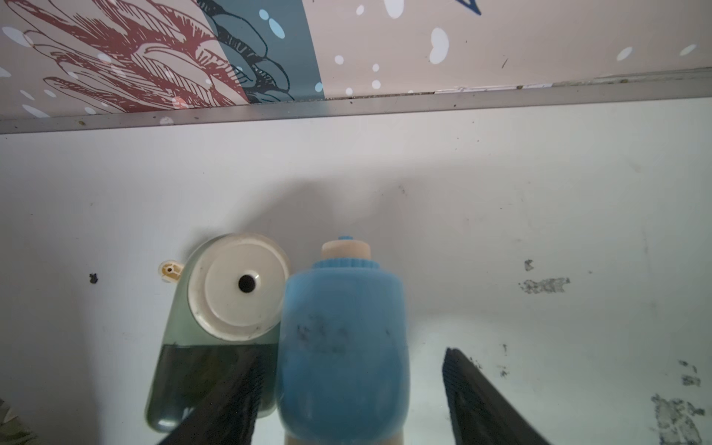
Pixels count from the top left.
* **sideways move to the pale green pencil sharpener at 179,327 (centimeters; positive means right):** -7.9
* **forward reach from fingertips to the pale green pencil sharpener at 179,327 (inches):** 0.6
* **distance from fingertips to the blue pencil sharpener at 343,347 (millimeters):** 10
